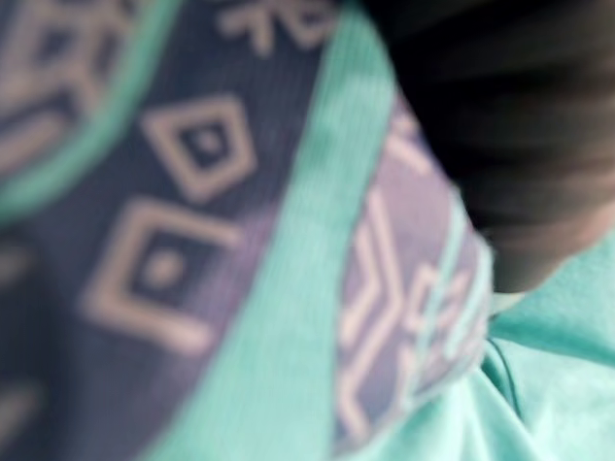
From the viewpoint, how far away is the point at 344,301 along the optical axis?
4.7cm

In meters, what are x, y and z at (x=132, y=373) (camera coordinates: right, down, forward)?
(-0.019, 0.016, 0.033)

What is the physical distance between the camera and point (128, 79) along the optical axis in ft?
0.162

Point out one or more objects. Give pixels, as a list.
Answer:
- green cloth (559, 387)

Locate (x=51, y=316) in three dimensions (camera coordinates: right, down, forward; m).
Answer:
(-0.028, 0.009, 0.032)

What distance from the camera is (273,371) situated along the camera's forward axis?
1.67 inches

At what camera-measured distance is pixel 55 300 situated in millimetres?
33

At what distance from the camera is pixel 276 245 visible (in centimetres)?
4.2

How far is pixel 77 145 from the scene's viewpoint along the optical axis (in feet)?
0.151

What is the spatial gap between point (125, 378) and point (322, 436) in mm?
30

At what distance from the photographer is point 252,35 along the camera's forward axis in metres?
0.044

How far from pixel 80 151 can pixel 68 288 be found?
24 millimetres

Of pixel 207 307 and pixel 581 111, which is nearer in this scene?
pixel 207 307

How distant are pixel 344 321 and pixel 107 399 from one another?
31mm

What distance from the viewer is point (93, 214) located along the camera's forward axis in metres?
0.043

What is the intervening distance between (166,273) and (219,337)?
1.0 cm
